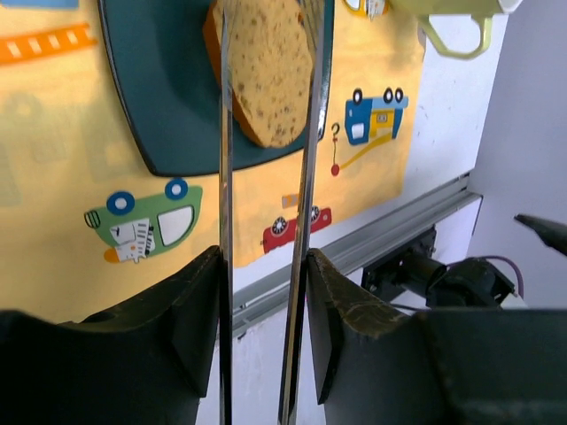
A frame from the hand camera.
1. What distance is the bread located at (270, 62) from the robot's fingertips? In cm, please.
About 16.0 centimetres
